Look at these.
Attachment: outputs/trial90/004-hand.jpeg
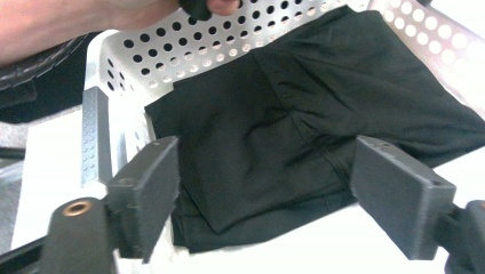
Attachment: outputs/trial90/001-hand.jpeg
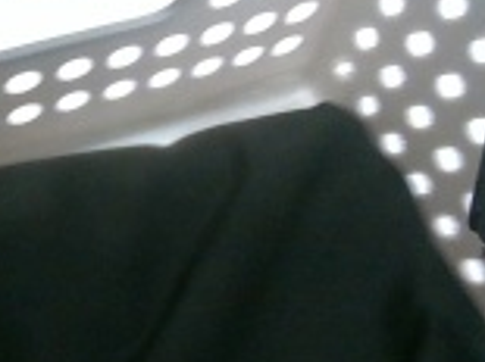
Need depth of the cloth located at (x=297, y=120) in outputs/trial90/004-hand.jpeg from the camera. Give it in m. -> ~0.207 m.
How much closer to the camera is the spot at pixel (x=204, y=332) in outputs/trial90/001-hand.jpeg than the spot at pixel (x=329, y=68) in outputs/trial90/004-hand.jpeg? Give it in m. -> 0.050 m.
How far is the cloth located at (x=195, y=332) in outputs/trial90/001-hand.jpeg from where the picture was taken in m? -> ~0.168 m.
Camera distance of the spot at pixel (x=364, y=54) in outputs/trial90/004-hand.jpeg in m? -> ~0.224 m.
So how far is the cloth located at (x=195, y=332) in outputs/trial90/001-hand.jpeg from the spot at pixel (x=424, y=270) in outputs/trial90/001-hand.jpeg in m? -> ~0.066 m.
